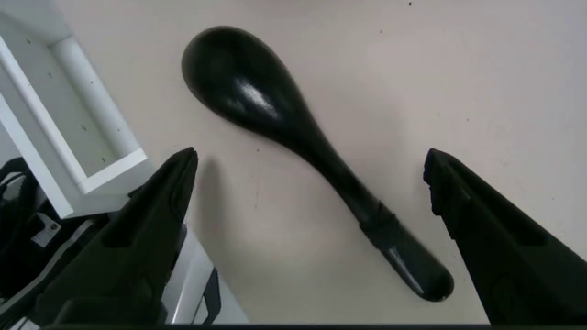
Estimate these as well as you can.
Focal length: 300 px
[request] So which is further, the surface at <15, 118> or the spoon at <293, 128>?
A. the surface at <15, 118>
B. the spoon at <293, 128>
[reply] A.
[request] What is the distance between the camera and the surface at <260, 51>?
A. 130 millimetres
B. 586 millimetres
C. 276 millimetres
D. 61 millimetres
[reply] A.
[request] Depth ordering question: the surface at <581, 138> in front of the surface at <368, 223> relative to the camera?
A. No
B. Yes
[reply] A.
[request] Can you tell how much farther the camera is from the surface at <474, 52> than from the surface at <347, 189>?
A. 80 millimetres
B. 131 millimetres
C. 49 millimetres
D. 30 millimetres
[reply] D.
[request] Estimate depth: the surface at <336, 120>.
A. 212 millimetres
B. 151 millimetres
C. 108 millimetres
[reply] B.
